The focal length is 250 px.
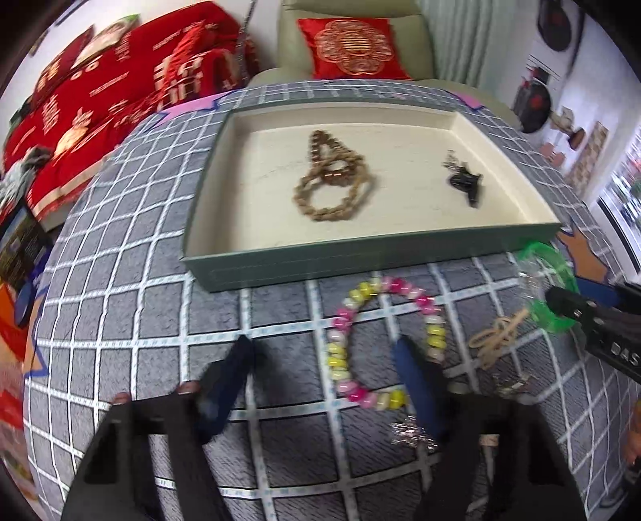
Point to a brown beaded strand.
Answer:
(333,180)

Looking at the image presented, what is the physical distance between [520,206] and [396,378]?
8.51 inches

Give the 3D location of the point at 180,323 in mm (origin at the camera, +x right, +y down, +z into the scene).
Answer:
(-84, 29, 126)

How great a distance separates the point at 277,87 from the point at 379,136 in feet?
0.903

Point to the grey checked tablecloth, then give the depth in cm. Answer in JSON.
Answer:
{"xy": [132, 305], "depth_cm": 13.1}

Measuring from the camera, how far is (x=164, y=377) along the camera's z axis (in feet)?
0.358

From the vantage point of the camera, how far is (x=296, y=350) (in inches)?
4.76

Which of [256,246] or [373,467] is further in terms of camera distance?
[256,246]

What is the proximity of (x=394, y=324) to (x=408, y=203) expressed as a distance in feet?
0.315

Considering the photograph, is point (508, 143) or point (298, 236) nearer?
point (298, 236)

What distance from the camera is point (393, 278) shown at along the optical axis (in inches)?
5.53

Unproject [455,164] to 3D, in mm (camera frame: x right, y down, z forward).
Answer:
(133, -111, 205)

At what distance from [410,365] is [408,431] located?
0.134ft

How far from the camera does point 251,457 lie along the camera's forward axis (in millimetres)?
91

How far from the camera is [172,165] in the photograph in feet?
0.712

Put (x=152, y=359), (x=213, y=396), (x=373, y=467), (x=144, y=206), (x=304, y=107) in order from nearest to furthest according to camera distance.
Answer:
(x=213, y=396)
(x=373, y=467)
(x=152, y=359)
(x=144, y=206)
(x=304, y=107)

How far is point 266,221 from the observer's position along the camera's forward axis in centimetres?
16.4

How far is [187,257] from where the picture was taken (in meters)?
0.109

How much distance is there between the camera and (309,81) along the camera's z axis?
1.233 ft
